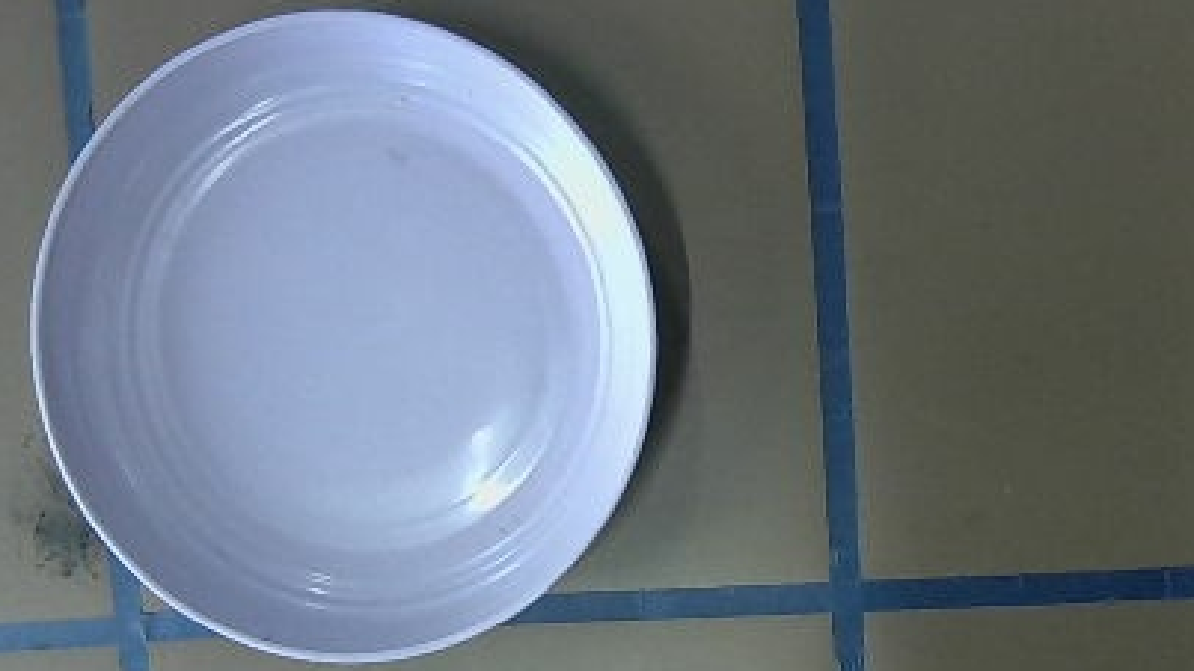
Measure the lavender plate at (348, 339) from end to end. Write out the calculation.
Physical size ≈ 19.9 cm
Opposite edges: (344, 10), (344, 663)
Size in pixels = 663 − 10 = 653 px
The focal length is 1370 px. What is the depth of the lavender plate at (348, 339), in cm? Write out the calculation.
Distance from the camera = focal length × physical size / size in pixels = 1370 × 19.9 / 653 = 41.8 cm
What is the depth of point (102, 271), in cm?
43.5
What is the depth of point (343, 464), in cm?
44.5
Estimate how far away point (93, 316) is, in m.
0.437
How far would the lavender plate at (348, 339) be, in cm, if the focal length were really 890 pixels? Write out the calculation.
Distance from the camera = focal length × physical size / size in pixels = 890 × 19.9 / 653 = 27.1 cm
